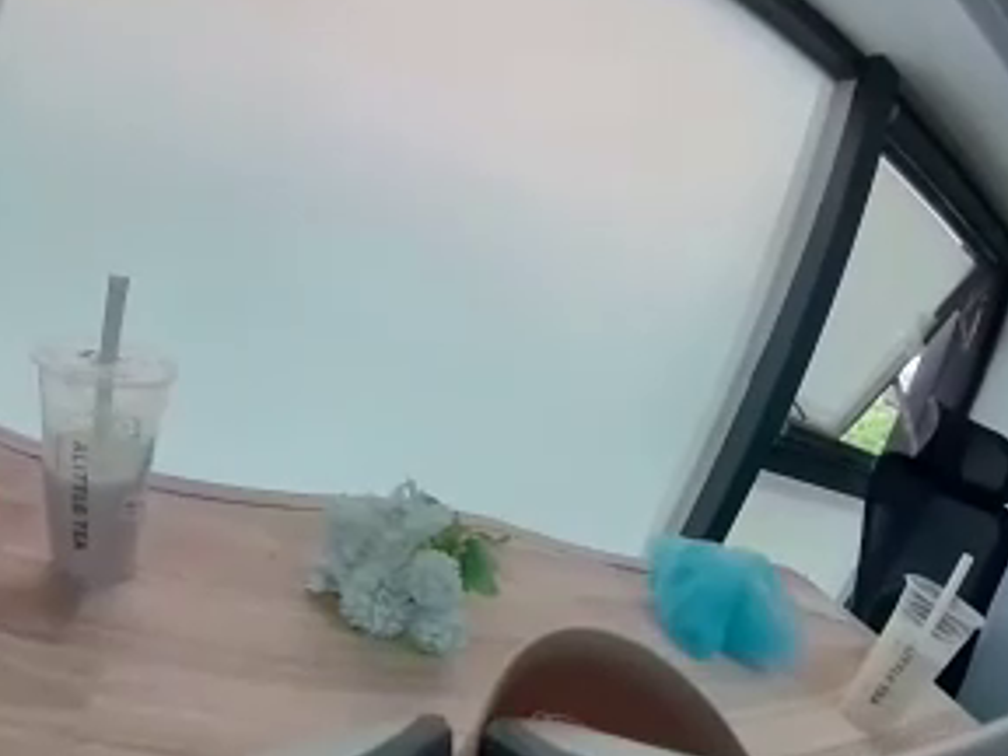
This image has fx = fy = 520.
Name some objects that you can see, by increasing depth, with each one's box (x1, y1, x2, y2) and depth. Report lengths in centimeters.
- clear plastic cup: [32, 346, 175, 592], 27.0 cm
- light blue flower bouquet: [304, 480, 497, 654], 36.4 cm
- clear plastic cup: [840, 574, 984, 732], 39.6 cm
- blue plastic bag: [648, 536, 802, 668], 49.5 cm

